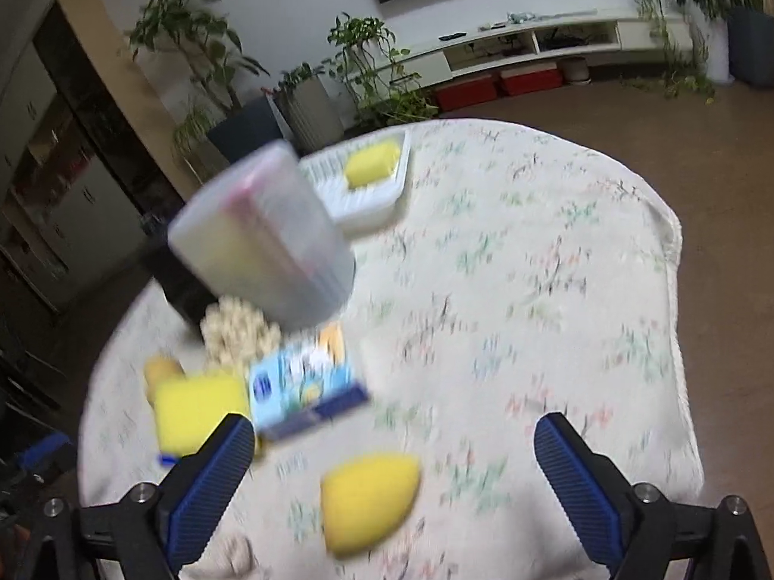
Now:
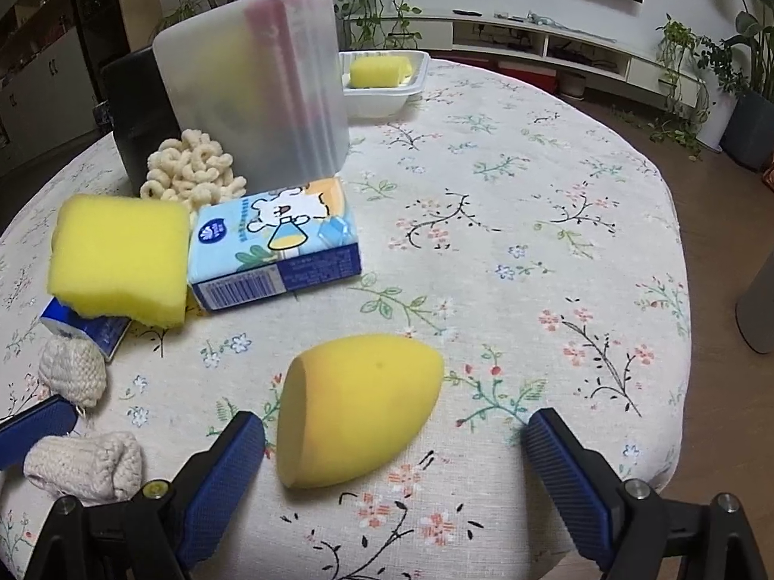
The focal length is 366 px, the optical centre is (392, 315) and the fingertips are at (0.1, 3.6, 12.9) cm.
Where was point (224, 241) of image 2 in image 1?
[271, 393]
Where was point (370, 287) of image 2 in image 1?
[379, 406]
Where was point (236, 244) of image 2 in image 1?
[279, 394]
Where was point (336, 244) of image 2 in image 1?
[342, 389]
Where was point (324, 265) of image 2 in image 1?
[340, 402]
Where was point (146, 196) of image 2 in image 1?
[209, 357]
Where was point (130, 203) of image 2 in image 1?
[200, 382]
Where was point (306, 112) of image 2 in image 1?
[304, 269]
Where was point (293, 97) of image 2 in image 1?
[289, 261]
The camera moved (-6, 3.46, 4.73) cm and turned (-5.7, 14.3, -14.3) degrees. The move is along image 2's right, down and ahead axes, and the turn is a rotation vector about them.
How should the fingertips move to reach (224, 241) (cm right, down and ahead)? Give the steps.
In image 1: (271, 393)
Lens distortion: large, but it has little effect on this depth
With the camera's turn undone = (271, 393) rotated by (5.7, -14.3, 14.3) degrees = (148, 315)
Shift in x = 148 − 224 = -76 px
Pixels from centre = 148 − 392 = -244 px
Depth = (focal length × move right − pixels from centre × move ahead) ÷ shift = (366 × (-6) − (-244) × 4.73) ÷ (-76) = (-2196 − (-1154.12)) ÷ (-76) = -1041.88 ÷ (-76) = 13.7 cm
Right of the camera ≈ -6.9 cm
Down from the camera ≈ -3.1 cm
Offset = (right, down, depth) − fingertips = (-6.9, -3.1, 13.7) − (0.1, 3.6, 12.9) = (-7.0, -6.7, 0.8) cm
Between the fingers? no
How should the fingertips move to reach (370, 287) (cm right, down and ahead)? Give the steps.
In image 1: (379, 406)
Lens distortion: small
With the camera's turn undone = (379, 406) rotated by (5.7, -14.3, 14.3) degrees = (268, 354)
Shift in x = 268 − 370 = -102 px
Pixels from centre = 268 − 392 = -124 px
Depth = (focal length × move right − pixels from centre × move ahead) ÷ shift = (366 × (-6) − (-124) × 4.73) ÷ (-102) = (-2196 − (-586.52)) ÷ (-102) = -1609.48 ÷ (-102) = 15.8 cm
Right of the camera = (x − centre x) × depth ÷ focal length = (370 − 392) × 15.8 ÷ 366 = -0.9 cm
Down from the camera = (y − centre y) × depth ÷ focal length = (287 − 315) × 15.8 ÷ 366 = -1.2 cm
Offset = (right, down, depth) − fingertips = (-0.9, -1.2, 15.8) − (0.1, 3.6, 12.9) = (-1.0, -4.8, 2.9) cm
Between the fingers? no
